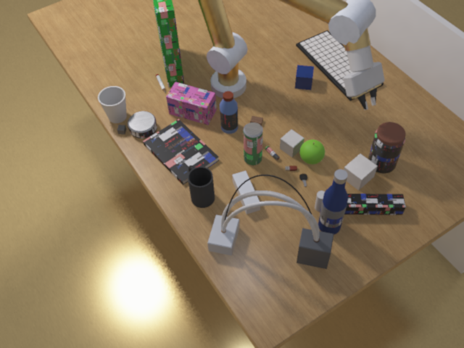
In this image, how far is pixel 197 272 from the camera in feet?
6.77

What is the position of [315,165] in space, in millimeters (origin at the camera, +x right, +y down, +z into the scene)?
(239, -24, 1566)

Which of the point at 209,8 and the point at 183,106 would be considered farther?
the point at 183,106

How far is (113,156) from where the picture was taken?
7.863ft

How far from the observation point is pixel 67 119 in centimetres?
253.1

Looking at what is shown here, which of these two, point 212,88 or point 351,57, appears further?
point 212,88

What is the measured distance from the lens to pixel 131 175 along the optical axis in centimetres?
233.4

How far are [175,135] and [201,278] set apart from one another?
662mm

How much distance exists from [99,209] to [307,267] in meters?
1.13

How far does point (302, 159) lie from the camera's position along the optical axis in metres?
1.55

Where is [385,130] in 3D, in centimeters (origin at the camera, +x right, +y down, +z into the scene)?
(40.8, -11.7, 145.6)

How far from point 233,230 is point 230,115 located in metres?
0.36

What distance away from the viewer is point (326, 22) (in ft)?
4.55

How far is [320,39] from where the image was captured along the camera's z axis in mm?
1853

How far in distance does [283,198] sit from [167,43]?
662mm

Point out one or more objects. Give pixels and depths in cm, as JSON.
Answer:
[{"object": "jar", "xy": [387, 146], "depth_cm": 144.5}, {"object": "box", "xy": [191, 103], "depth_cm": 161.5}]

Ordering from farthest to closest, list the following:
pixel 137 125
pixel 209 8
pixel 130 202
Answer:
pixel 130 202, pixel 137 125, pixel 209 8

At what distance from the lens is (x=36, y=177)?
2342mm
